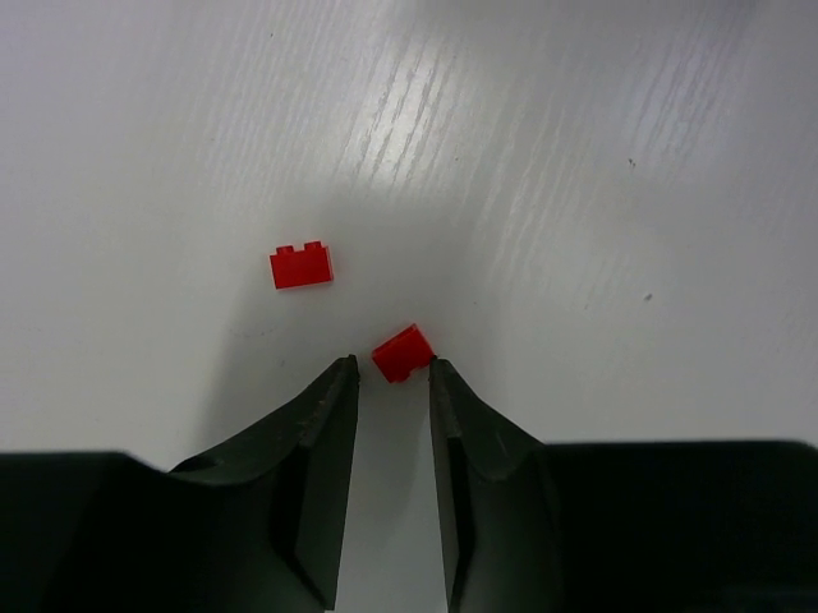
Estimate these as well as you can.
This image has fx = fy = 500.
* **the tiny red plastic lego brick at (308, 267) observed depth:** 14 cm
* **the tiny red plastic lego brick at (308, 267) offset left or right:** left: 2 cm
